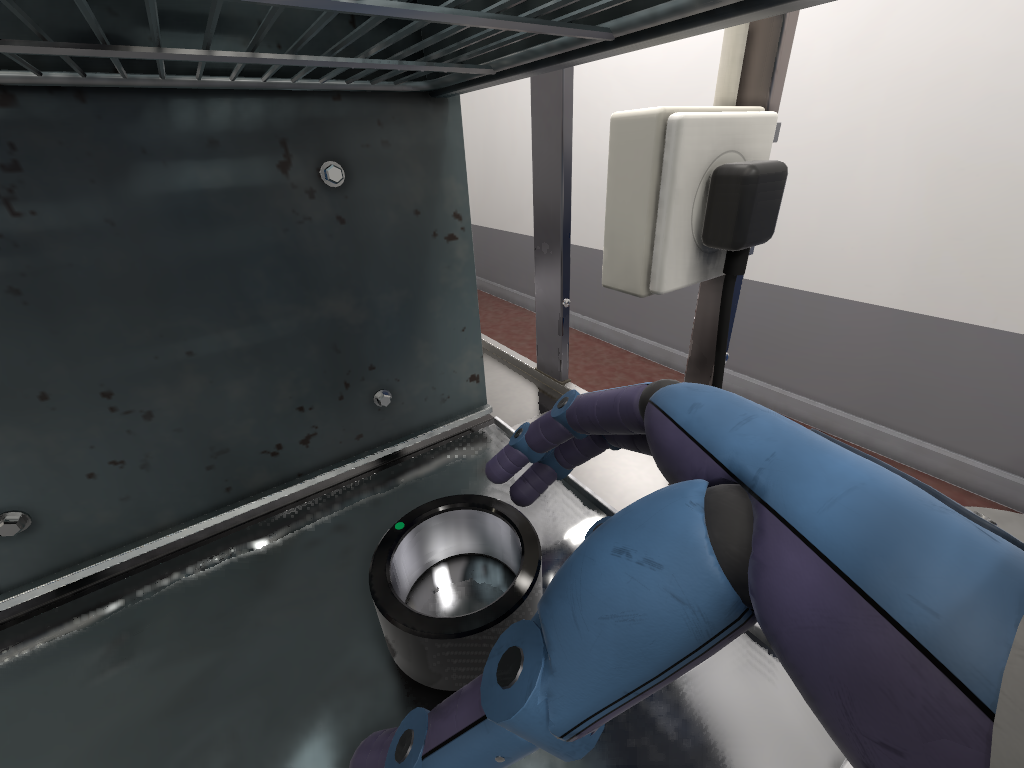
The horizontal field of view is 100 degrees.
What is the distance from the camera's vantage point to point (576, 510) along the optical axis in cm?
23.4

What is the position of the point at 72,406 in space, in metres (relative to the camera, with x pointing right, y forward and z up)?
(-0.181, 0.177, -0.009)

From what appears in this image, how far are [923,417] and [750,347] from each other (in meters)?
0.586

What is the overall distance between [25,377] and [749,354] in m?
2.031

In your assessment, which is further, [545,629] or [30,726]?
[30,726]

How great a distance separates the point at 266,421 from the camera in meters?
0.224

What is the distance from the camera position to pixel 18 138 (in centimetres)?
14.4

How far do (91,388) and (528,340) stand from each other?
2.399m

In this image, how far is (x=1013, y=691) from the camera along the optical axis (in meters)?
0.043

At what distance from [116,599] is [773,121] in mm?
402

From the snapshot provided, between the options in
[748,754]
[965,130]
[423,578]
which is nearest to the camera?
[748,754]

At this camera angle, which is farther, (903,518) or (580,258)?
(580,258)

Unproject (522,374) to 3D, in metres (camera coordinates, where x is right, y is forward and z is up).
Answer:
(0.013, 0.533, 0.012)

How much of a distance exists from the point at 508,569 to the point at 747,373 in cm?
193.1

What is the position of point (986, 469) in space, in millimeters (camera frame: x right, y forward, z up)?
(1427, 1297, -257)

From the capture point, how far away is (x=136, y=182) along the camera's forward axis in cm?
16.4

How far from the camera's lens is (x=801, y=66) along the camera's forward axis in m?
1.372

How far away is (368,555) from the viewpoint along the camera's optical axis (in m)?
0.215

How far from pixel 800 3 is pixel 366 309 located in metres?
0.203

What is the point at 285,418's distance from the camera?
0.229 meters

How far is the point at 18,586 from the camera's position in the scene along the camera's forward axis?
0.623ft

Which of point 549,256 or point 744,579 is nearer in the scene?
point 744,579

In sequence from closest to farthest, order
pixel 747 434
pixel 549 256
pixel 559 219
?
pixel 747 434
pixel 559 219
pixel 549 256
